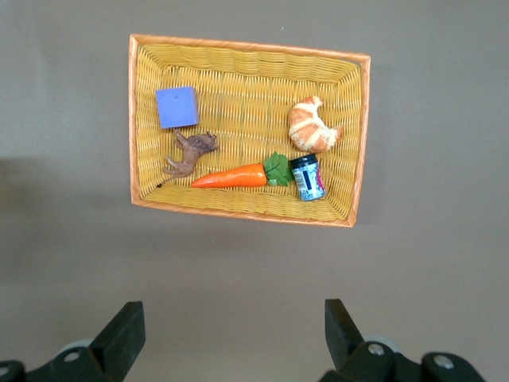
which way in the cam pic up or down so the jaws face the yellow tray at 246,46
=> Up.
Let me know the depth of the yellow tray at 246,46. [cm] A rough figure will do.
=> 49 cm.
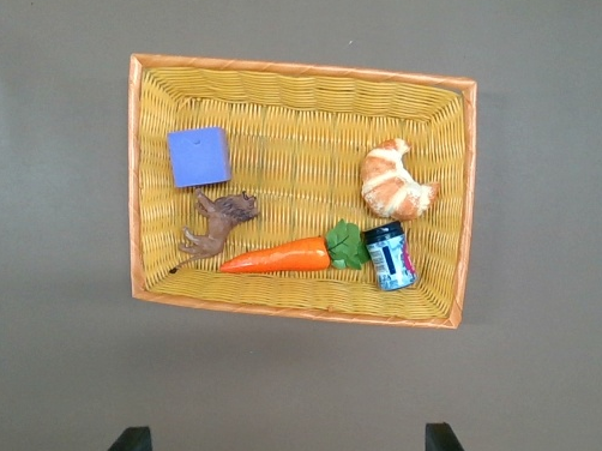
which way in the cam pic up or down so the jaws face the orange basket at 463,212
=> Up.
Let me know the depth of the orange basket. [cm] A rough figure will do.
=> 53 cm.
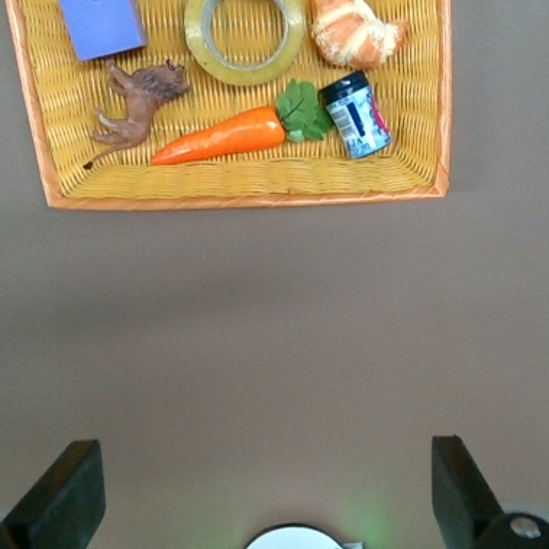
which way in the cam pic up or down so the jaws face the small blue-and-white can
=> Up.
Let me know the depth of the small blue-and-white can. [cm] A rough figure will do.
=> 54 cm.
